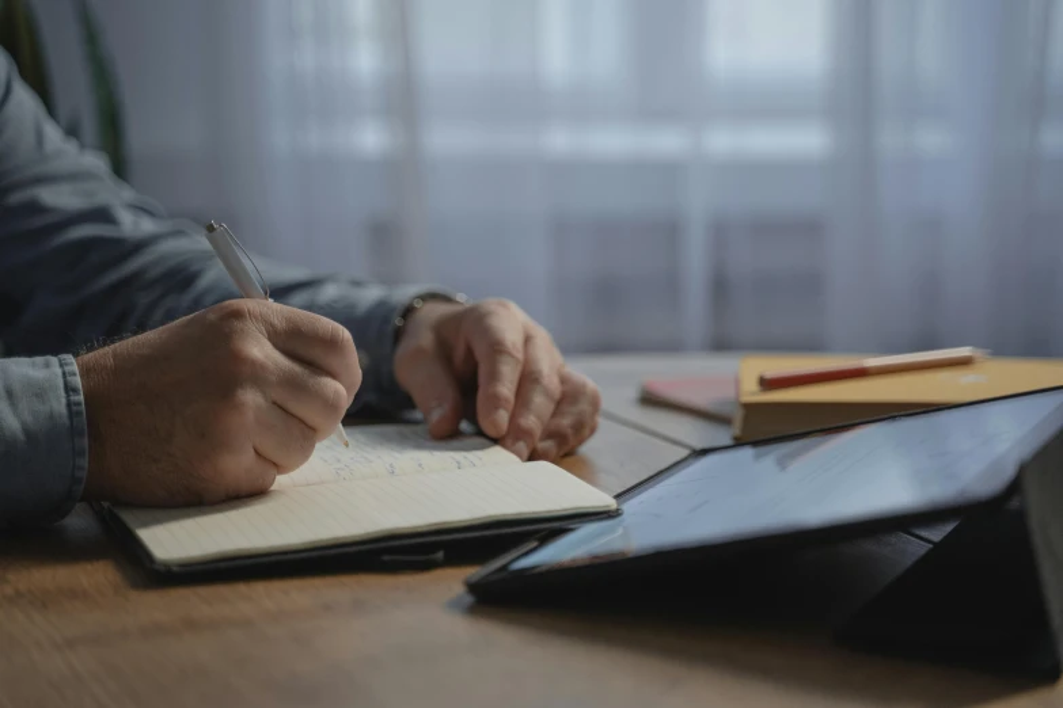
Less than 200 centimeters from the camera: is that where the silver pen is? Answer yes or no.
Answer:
Yes
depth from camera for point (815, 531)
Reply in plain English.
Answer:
Around 66.7 centimeters.
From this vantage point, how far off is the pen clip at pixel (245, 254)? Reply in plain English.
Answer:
Looks like 91.5 centimeters.
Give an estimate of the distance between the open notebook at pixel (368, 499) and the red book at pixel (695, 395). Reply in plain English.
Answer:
roughly 35.4 centimeters
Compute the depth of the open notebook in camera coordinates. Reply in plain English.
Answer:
Maybe 79.6 centimeters.
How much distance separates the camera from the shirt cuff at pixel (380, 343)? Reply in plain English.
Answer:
Roughly 108.2 centimeters.
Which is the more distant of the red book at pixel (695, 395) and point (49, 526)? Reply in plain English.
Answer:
The more distant is the red book at pixel (695, 395).
